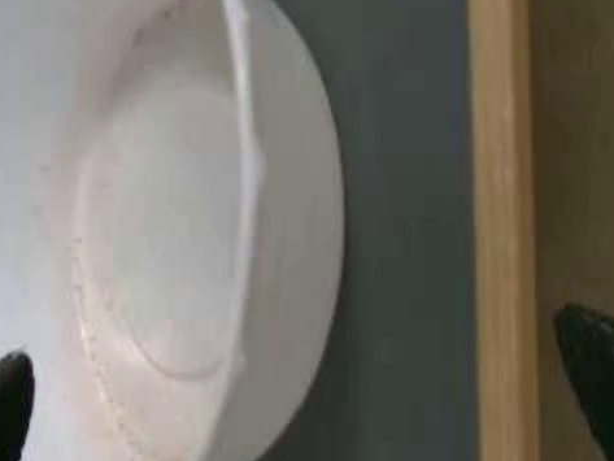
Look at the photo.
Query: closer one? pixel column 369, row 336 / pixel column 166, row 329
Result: pixel column 369, row 336
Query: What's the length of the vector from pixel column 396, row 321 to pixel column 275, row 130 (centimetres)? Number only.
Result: 8.5
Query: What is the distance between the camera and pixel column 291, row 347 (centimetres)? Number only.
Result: 26.6
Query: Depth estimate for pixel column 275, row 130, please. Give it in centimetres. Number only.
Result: 24.2
